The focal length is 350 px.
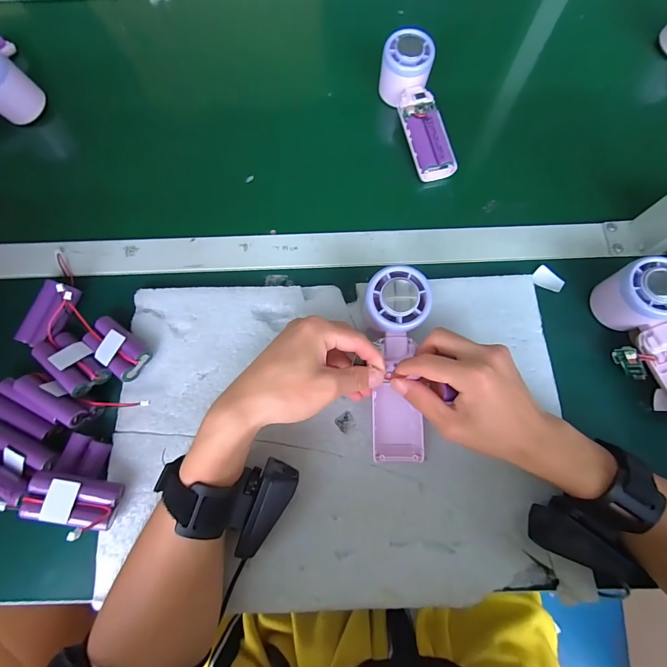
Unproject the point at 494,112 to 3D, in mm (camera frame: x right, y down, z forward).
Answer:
(312, -429, 682)

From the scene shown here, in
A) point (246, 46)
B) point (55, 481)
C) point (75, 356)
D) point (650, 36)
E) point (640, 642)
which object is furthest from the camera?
point (640, 642)

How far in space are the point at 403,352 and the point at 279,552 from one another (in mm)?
196

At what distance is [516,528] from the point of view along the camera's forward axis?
0.958 ft

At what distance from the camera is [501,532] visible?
292 mm

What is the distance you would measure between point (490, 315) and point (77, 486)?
389 millimetres

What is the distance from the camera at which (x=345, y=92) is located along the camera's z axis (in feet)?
2.46

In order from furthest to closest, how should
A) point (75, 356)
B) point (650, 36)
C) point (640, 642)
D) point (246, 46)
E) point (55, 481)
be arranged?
point (640, 642)
point (246, 46)
point (650, 36)
point (75, 356)
point (55, 481)

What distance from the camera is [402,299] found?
0.29m

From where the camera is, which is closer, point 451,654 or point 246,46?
point 451,654

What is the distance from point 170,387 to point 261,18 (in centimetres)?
75.2

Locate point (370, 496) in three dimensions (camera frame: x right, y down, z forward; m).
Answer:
(0.032, 0.142, 0.305)

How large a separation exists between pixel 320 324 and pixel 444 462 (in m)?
0.17

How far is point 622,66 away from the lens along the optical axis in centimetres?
50.2

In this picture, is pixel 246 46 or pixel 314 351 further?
pixel 246 46

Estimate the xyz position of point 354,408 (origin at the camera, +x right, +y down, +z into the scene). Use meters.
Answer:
(0.020, 0.070, 0.328)

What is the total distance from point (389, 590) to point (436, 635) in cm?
14.2

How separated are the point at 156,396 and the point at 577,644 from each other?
3.905 feet

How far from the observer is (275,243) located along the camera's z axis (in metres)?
0.38

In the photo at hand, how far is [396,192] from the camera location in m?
0.84

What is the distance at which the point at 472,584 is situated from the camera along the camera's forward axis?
28.2 cm

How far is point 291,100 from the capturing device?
0.78 m

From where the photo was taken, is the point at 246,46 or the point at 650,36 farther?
the point at 246,46
